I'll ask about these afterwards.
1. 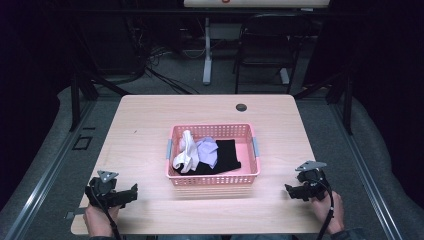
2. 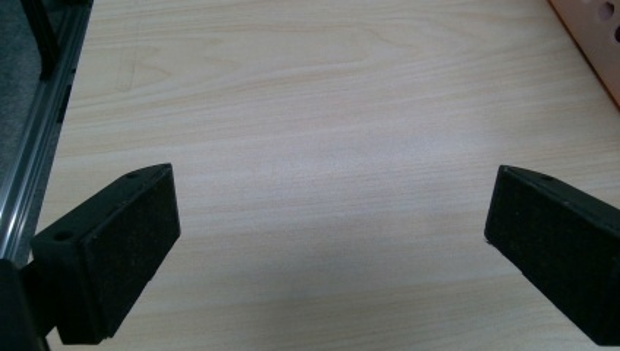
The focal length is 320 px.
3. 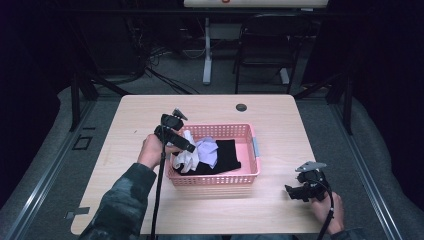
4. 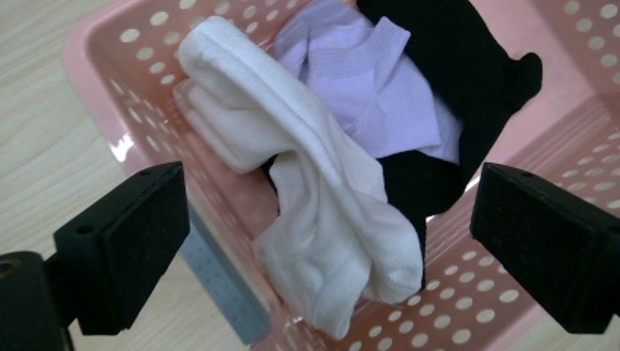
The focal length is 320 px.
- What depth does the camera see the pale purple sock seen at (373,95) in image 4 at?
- 20.8 centimetres
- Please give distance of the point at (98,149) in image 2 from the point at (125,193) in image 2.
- 11.7 centimetres
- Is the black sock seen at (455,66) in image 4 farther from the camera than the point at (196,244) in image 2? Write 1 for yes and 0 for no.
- 1
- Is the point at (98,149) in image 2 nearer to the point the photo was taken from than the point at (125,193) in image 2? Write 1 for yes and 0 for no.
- 0
